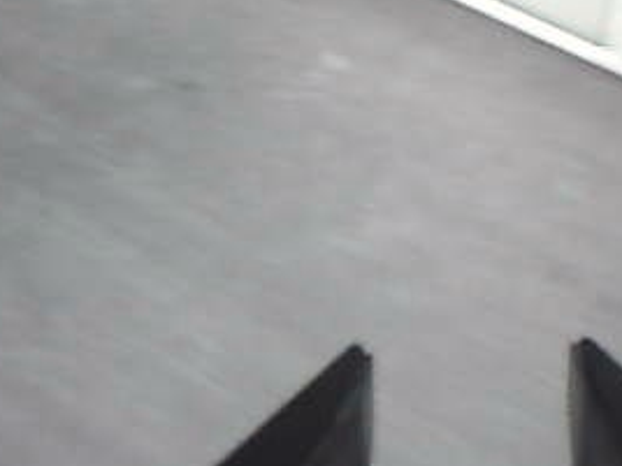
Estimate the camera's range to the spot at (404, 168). 467 mm
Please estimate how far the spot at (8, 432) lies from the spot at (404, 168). 191 mm
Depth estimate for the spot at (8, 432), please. 443 mm
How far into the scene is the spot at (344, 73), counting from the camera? 489 mm
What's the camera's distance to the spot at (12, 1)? 526 mm
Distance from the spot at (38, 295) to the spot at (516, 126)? 217 mm
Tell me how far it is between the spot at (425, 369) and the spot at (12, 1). 271 mm
